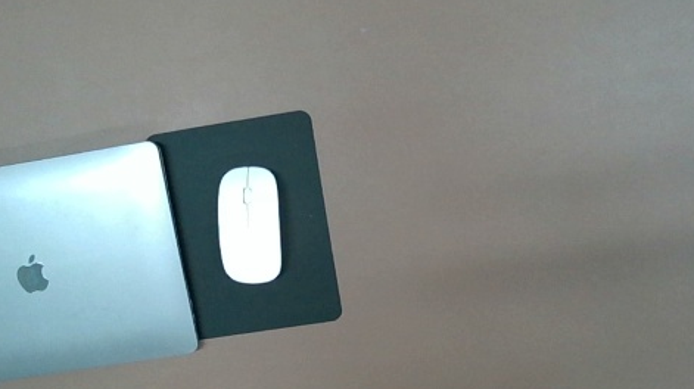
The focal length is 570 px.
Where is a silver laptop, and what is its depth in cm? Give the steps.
Location: (31, 268)
Edges: (14, 166), (49, 372)
Size in the image = √((49 - 14)² + (372 - 166)²) = 209 px
Real size ≈ 20.8 cm
Depth = focal length · real size / size in the image = 570 · 20.8 / 209 = 56.7 cm
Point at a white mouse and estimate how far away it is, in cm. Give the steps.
Location: (248, 198)
Edges: (249, 167), (249, 283)
Size in the image = 283 - 167 = 116 px
Real size ≈ 11.2 cm
Depth = focal length · real size / size in the image = 570 · 11.2 / 116 = 55.0 cm
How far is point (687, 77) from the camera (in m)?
0.534
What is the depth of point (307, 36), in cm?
53.6
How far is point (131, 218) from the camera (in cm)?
54.9
